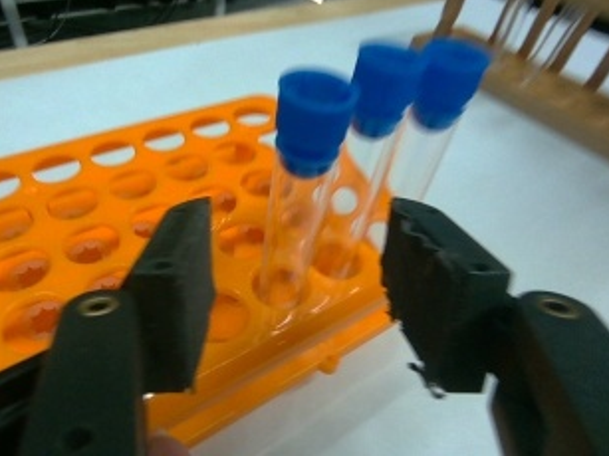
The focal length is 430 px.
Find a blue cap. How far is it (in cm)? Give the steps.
Position in the image: (316, 98)
Edges: (309, 177), (321, 73)
Size in pixels = sqrt((321 - 309)**2 + (177 - 73)**2) = 105 px
Real size ~ 2.2 cm
Distance from the camera = focal length * real size / size in pixels = 430 * 2.2 / 105 = 9.0 cm
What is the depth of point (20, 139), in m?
0.258
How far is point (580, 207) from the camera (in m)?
0.251
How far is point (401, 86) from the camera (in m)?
0.097
